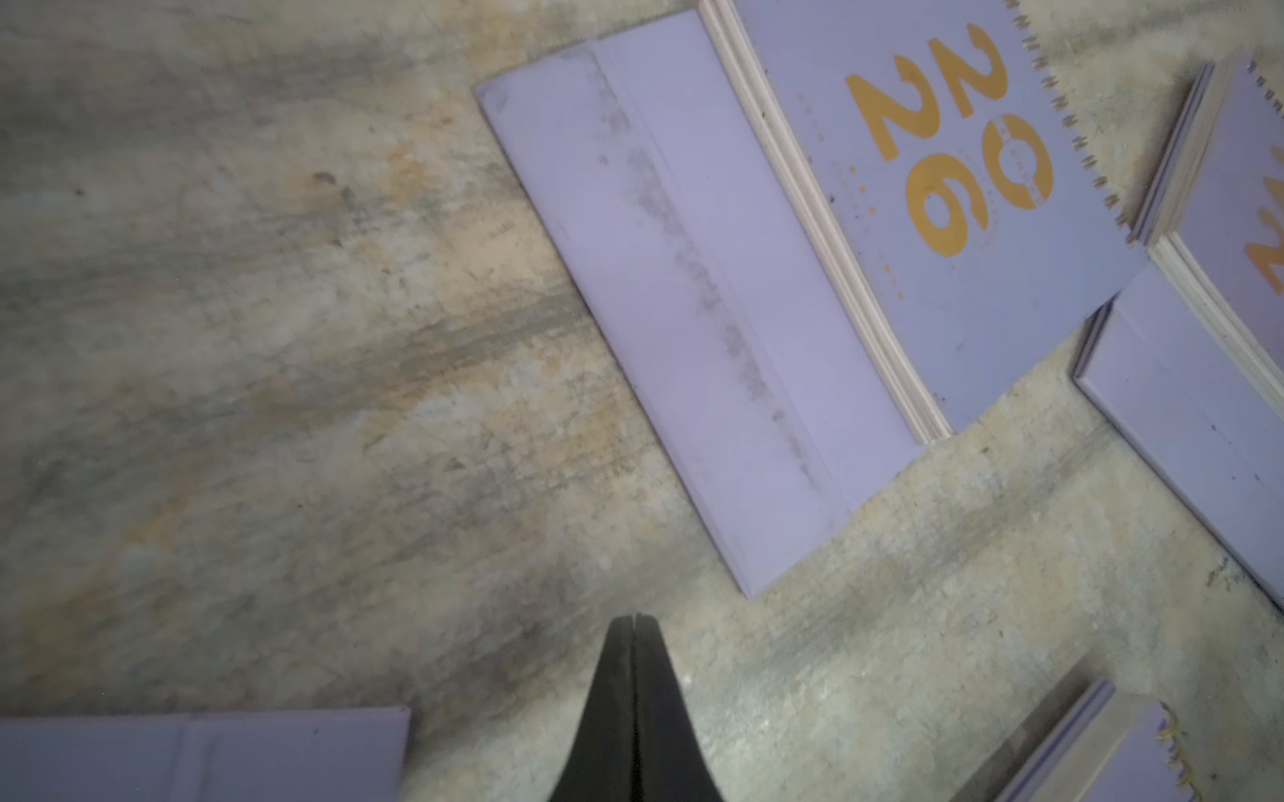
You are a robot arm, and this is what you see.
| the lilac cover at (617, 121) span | 150mm |
